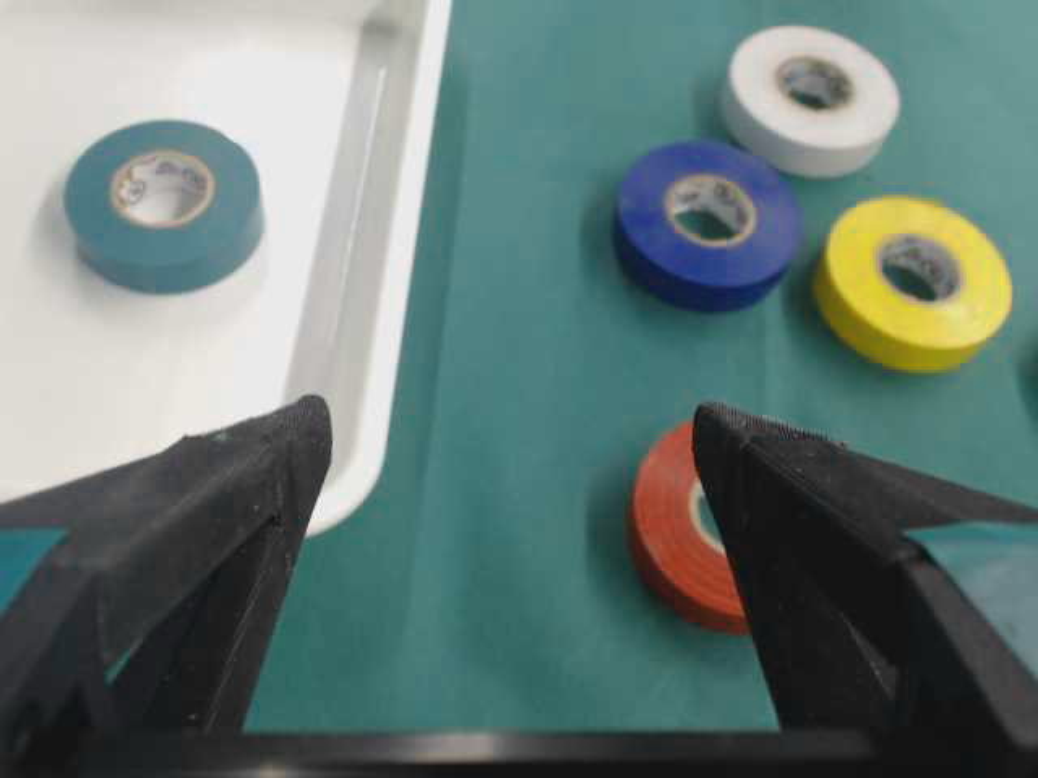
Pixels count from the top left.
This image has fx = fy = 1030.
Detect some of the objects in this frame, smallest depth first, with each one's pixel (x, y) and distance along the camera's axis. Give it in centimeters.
1. red tape roll: [672, 553], 33.3 cm
2. blue tape roll: [667, 258], 39.5 cm
3. blue tape roll: [151, 206], 39.7 cm
4. yellow tape roll: [909, 284], 42.3 cm
5. white plastic tray: [333, 101], 44.2 cm
6. white tape roll: [813, 102], 47.3 cm

